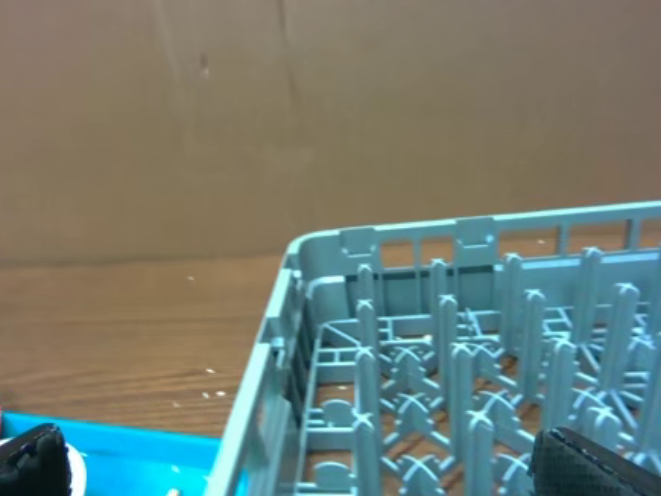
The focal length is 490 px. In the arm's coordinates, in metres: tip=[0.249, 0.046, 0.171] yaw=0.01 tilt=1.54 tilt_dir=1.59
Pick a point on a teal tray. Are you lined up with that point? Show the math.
Teal tray: at (145, 463)
Where the gripper would land if lowered vertically: below the picture
Offset right in the picture ≈ -0.139 m
Offset up in the picture ≈ 0.178 m
Picture right, in the arm's axes = (cos(yaw), sin(yaw)) = (cos(0.01), sin(0.01)) = (1.000, 0.010)
Picture up, in the arm's axes = (-sin(yaw), cos(yaw)) = (-0.010, 1.000)
Move = offset right × picture right + offset up × picture up = -0.139 × (1.000, 0.010) + 0.178 × (-0.010, 1.000) = (-0.141, 0.177) m
Target = tip + move = (0.249, 0.046) + (-0.141, 0.177) = (0.108, 0.223) m
Distance to move = √((-0.141)² + 0.177²) = 0.226 m
Lined up (within 0.02 m)? 0.226 ≥ 0.02, so no
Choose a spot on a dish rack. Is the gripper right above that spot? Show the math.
Dish rack: at (459, 349)
Where the gripper would land if lowered vertically: below the picture
Offset right in the picture ≈ 0.070 m
Offset up in the picture ≈ 0.148 m
Picture right, in the arm's axes = (cos(yaw), sin(yaw)) = (cos(0.01), sin(0.01)) = (1.000, 0.010)
Picture up, in the arm's axes = (-sin(yaw), cos(yaw)) = (-0.010, 1.000)
Move = offset right × picture right + offset up × picture up = 0.070 × (1.000, 0.010) + 0.148 × (-0.010, 1.000) = (0.069, 0.149) m
Target = tip + move = (0.249, 0.046) + (0.069, 0.149) = (0.318, 0.195) m
Distance to move = √(0.069² + 0.149²) = 0.164 m
Lined up (within 0.02 m)? 0.164 ≥ 0.02, so no
